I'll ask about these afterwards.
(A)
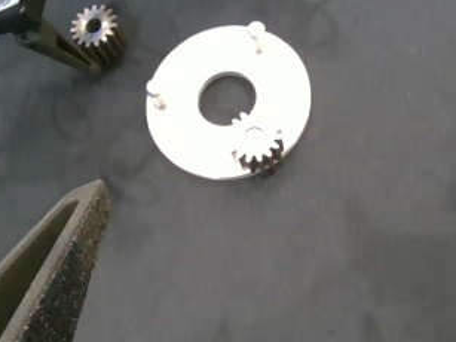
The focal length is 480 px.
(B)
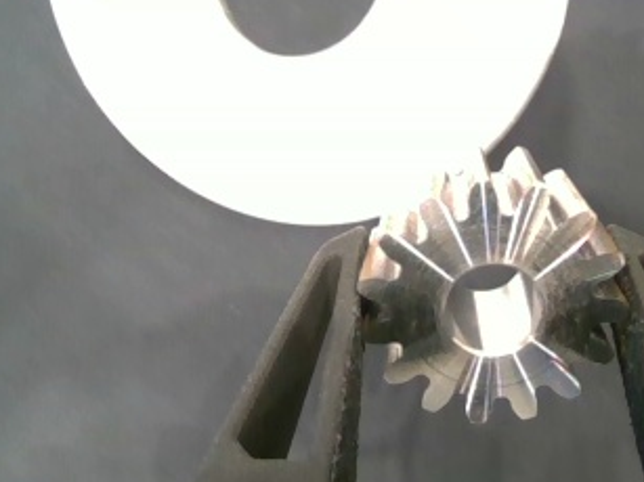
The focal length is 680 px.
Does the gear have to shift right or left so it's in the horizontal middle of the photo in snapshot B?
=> left
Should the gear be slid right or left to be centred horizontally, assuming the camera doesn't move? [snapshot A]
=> right
